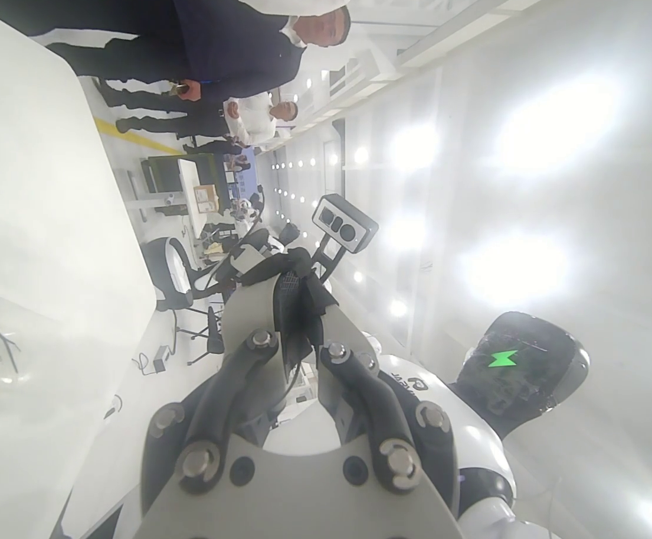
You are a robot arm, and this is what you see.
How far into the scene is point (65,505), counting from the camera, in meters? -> 0.317 meters
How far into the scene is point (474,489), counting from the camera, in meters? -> 0.395 meters
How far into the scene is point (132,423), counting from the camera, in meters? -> 1.820 meters
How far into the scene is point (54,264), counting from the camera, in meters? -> 0.382 meters
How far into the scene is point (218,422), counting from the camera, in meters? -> 0.063 meters
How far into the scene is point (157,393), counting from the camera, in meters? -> 2.291 meters
